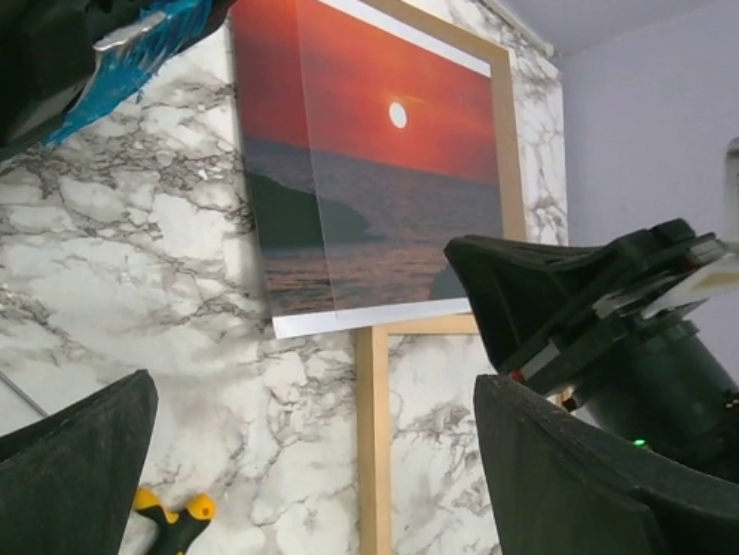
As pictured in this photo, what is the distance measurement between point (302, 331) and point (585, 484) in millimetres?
358

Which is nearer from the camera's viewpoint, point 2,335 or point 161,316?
point 2,335

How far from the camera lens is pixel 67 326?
0.325 meters

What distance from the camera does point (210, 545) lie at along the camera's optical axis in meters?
0.380

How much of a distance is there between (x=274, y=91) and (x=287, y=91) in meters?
0.014

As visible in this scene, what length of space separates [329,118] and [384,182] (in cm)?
8.3

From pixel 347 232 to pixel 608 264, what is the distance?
292 millimetres

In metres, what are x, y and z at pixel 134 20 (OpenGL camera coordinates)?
(-0.088, 0.096, -0.219)

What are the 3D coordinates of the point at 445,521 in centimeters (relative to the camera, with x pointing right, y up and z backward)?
(7.8, -25.3, -59.0)

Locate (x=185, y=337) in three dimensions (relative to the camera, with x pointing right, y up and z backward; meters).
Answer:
(-0.123, -0.040, -0.382)

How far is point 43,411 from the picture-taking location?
0.308 meters

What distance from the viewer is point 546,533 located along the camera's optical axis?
0.100m

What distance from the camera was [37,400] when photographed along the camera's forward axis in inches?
12.09

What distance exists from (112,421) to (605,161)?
0.908m

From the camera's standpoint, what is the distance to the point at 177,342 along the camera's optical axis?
0.378 meters

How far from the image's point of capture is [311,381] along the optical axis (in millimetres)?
466

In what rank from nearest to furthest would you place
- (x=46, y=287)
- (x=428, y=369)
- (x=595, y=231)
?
(x=46, y=287), (x=428, y=369), (x=595, y=231)

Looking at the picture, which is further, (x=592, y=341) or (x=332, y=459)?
(x=332, y=459)

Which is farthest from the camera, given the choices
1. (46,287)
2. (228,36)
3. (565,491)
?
(228,36)

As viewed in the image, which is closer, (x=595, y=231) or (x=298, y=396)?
(x=298, y=396)

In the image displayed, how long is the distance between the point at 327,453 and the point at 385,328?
4.68 inches

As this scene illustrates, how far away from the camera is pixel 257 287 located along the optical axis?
43.5 cm

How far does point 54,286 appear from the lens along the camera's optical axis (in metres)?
0.321
